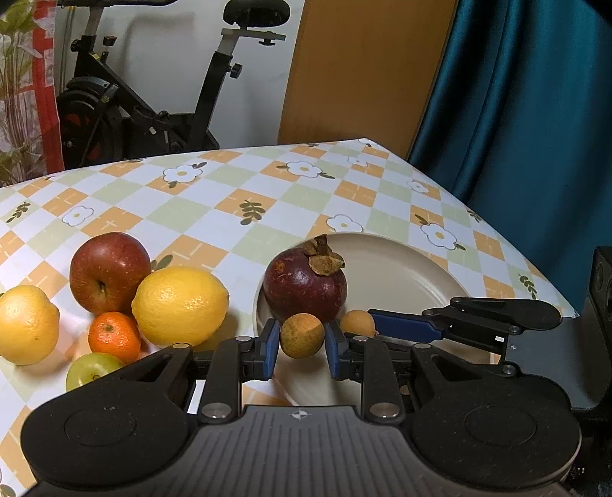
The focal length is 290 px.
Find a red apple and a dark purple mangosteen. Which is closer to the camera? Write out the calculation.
Red apple: pixel (109, 272), depth ≈ 14.6 cm
Dark purple mangosteen: pixel (306, 285), depth ≈ 17.0 cm
Comparison: 14.6 < 17.0
Closer: red apple
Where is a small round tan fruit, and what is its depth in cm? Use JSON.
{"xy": [301, 333], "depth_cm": 13.3}
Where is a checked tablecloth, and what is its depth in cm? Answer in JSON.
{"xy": [230, 199], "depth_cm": 30.2}
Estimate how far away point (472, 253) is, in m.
0.321
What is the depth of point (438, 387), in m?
0.065
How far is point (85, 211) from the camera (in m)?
0.244
